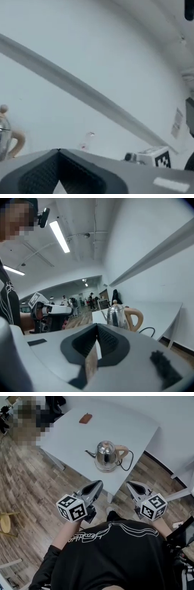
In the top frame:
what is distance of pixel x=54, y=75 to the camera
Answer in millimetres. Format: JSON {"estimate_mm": 1181}
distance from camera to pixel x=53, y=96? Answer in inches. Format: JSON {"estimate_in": 45.5}
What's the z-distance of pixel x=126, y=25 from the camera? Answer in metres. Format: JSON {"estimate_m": 1.694}
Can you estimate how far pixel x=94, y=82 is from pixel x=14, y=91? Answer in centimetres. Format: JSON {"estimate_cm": 92.6}
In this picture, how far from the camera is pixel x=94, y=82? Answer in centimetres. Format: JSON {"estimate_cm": 126.8}
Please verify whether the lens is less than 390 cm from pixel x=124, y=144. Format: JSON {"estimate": true}
